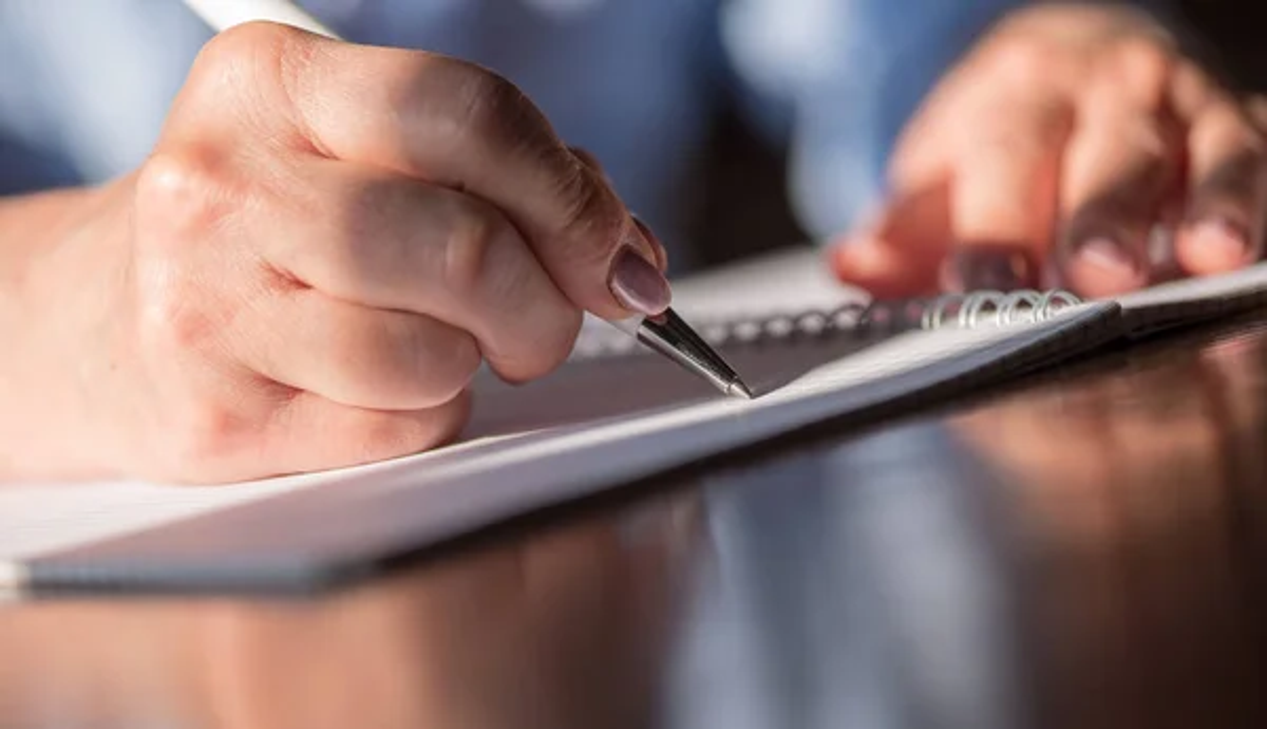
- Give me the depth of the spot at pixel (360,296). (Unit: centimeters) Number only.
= 38.6
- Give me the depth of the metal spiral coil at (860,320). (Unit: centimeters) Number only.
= 47.3
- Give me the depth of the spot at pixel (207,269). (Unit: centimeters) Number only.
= 39.6
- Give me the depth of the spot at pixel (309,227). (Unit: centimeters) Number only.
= 38.4
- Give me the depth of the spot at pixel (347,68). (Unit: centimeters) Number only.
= 39.2
